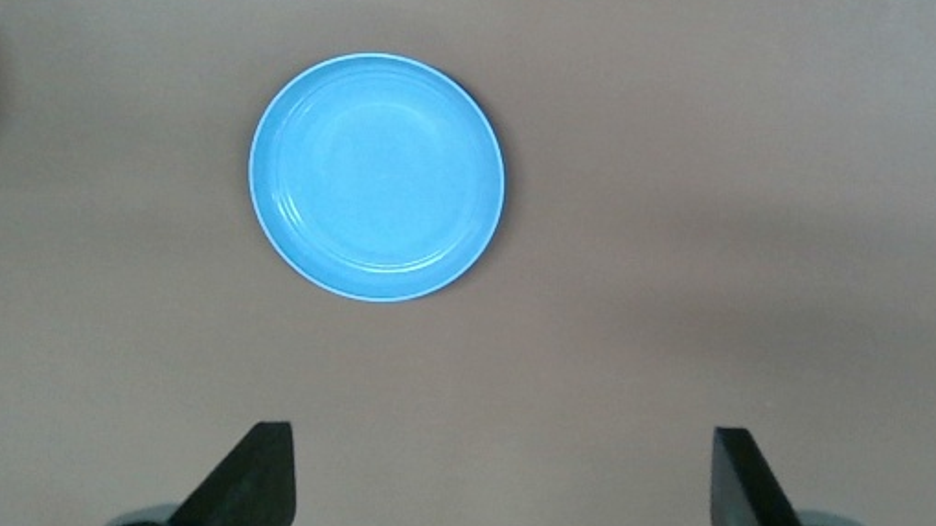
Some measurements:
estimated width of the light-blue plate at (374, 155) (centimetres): 19.7
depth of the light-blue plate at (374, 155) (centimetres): 56.2
